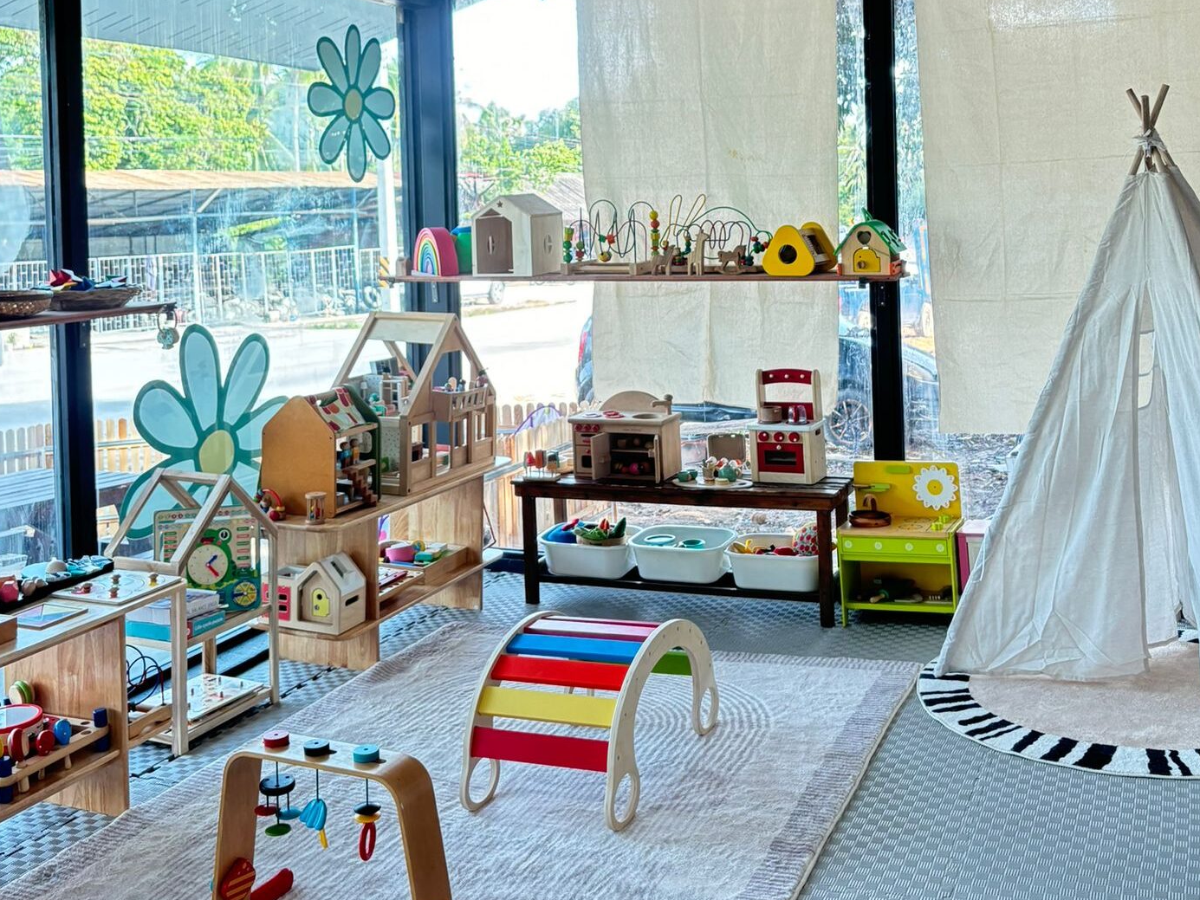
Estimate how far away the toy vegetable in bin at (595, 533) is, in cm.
488.7
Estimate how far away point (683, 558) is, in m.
4.754
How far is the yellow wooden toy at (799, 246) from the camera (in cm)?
450.0
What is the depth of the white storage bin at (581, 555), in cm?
488.3
